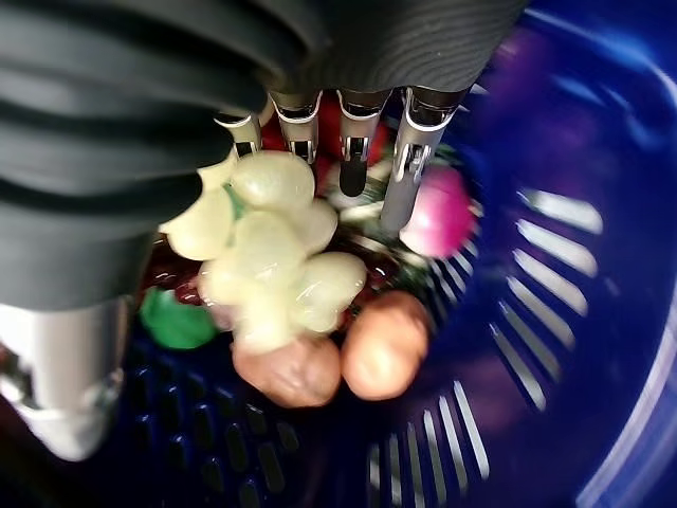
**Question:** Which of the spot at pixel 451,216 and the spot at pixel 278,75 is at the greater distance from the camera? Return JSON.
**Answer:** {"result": "spot at pixel 451,216"}

